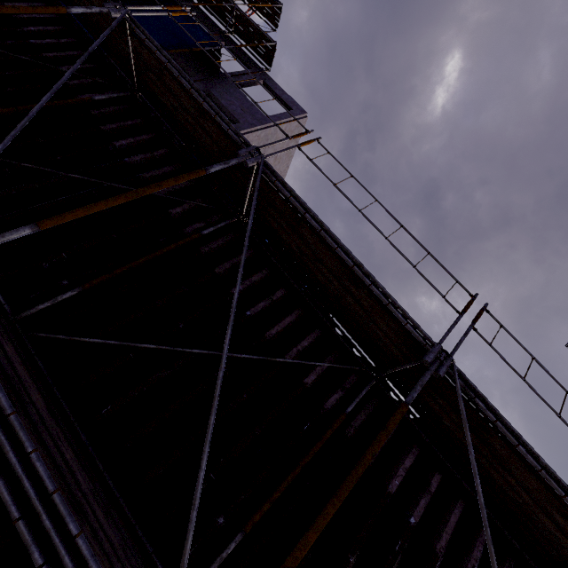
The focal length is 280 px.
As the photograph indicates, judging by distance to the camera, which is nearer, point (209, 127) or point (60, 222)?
point (60, 222)

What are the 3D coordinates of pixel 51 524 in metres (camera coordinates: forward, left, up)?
(2.04, 1.68, -1.73)

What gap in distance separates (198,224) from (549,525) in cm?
715

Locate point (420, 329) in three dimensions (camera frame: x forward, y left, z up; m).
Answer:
(3.84, -1.84, -0.62)

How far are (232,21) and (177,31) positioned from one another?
6.35m

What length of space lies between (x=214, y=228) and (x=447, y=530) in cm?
622

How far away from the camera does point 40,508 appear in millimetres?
2062

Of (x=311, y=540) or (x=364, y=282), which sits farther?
(x=364, y=282)

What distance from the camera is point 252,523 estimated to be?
3.56m

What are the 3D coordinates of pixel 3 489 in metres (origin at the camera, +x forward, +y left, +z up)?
(2.05, 2.03, -1.49)

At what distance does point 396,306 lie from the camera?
3.94m

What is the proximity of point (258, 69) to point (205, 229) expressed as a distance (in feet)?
58.2

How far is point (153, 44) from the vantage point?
5.23 meters

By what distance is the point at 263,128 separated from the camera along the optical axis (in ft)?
51.6

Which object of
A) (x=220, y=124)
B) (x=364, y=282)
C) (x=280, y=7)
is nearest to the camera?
(x=364, y=282)

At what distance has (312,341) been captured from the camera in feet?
16.7

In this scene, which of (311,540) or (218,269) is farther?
(218,269)

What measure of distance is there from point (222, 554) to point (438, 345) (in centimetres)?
369

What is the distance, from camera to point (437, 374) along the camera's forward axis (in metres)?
3.60

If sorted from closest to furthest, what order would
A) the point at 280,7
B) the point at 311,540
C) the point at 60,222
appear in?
the point at 311,540, the point at 60,222, the point at 280,7

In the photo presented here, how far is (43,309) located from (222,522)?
375 centimetres

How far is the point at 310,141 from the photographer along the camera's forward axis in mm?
5051

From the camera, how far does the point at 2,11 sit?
4.32 m
